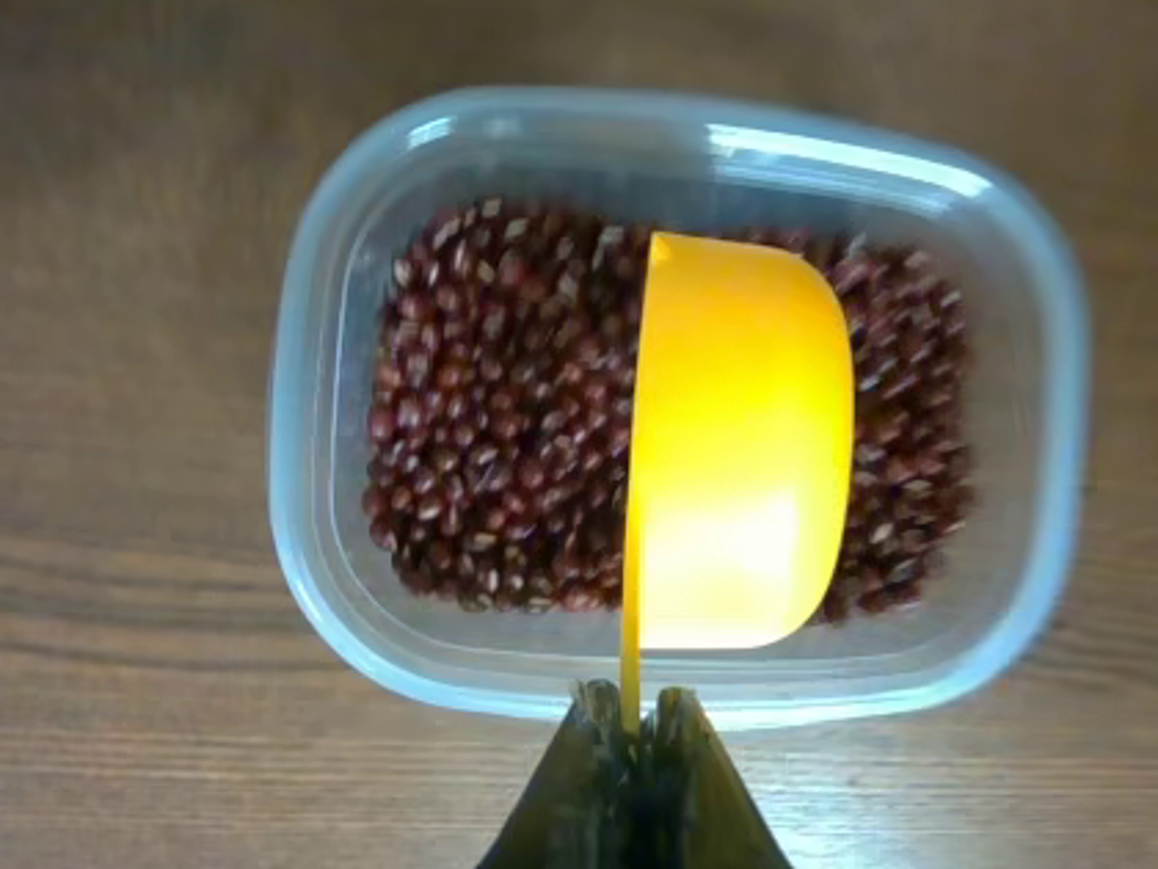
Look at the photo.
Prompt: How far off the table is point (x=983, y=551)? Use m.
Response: 0.061

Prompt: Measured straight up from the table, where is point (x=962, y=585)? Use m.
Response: 0.060

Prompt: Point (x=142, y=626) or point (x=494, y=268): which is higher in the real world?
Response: point (x=494, y=268)

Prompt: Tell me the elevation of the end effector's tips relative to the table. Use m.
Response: 0.148

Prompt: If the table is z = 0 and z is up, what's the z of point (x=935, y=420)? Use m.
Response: 0.048

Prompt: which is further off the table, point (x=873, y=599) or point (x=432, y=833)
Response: point (x=873, y=599)

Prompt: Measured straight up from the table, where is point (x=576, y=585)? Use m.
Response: 0.041

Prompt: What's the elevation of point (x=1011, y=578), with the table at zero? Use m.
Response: 0.071

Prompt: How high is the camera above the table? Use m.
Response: 0.241

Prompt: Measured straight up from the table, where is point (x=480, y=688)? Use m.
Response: 0.073

